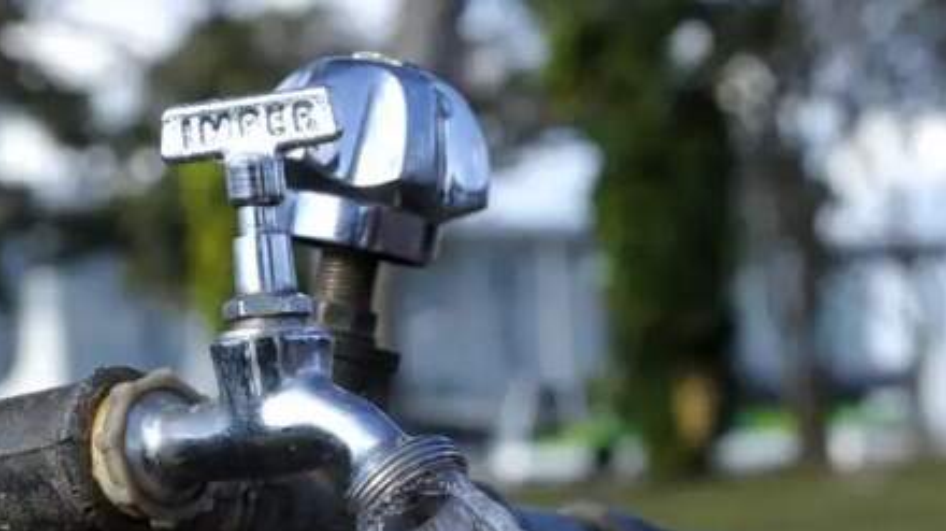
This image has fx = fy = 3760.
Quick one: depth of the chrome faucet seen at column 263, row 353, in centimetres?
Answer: 95.8 centimetres
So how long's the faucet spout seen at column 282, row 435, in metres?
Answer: 0.087 metres
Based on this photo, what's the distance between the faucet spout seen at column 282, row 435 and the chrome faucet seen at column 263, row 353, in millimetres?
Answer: 21 millimetres
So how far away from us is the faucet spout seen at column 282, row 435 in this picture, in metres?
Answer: 0.956 metres
